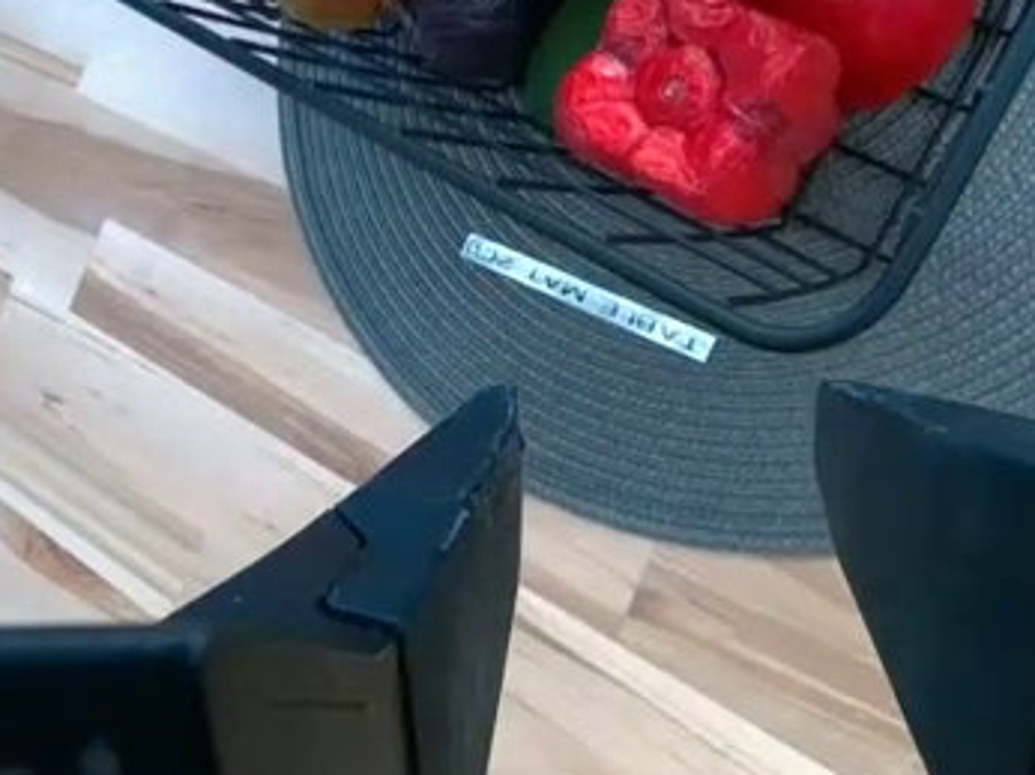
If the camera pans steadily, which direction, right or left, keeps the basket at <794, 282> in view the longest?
Right.
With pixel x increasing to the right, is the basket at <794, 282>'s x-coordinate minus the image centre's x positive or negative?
Positive.
